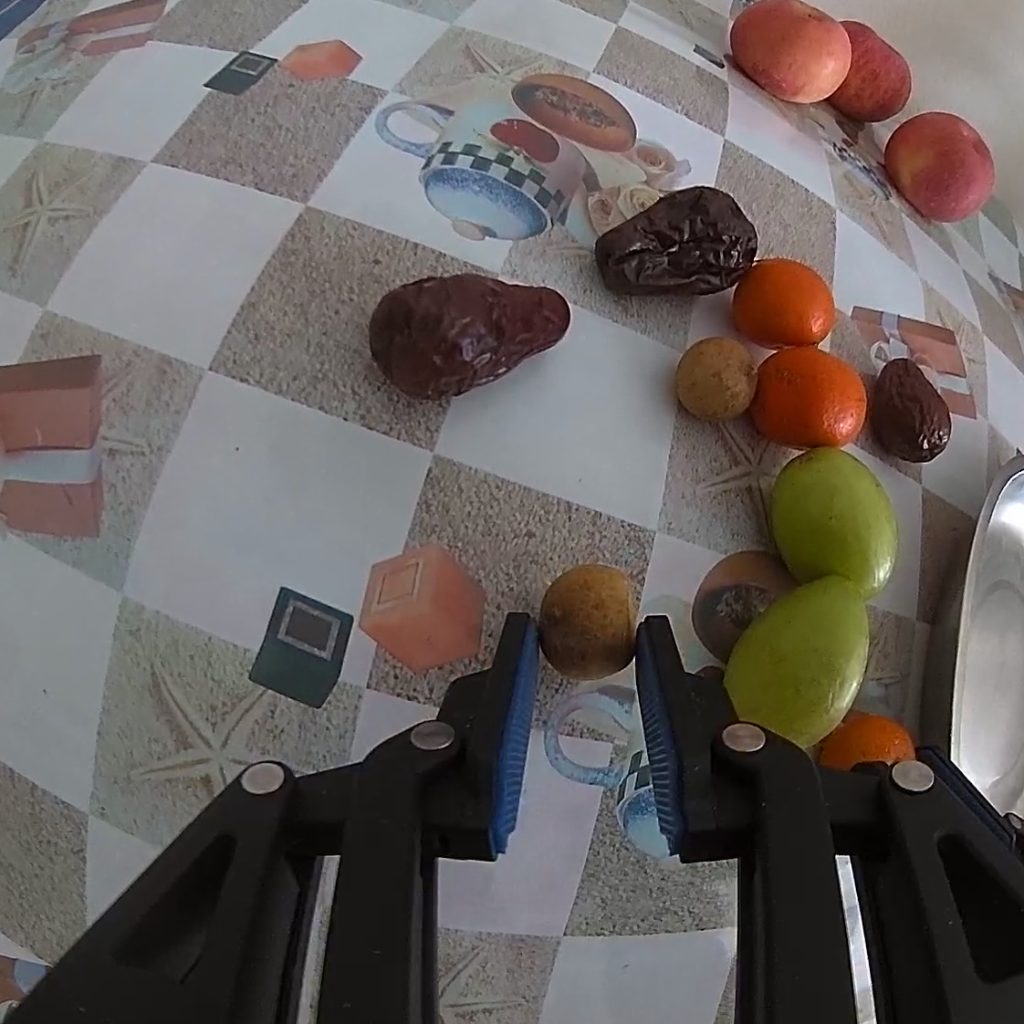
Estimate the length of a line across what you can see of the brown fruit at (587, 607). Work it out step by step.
Real size ≈ 2.7 cm
Endpoints: (587, 564), (587, 680)
Apparent size = 680 - 564 = 116 px
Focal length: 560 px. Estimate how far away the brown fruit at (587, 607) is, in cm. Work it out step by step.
Depth = focal length × real size / apparent size = 560 × 2.7 / 116 = 13.0 cm
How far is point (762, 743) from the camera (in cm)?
7.6
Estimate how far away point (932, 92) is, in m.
0.334
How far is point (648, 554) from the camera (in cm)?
16.1
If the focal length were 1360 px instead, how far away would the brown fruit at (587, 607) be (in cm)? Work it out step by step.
Depth = focal length × real size / apparent size = 1360 × 2.7 / 116 = 31.7 cm
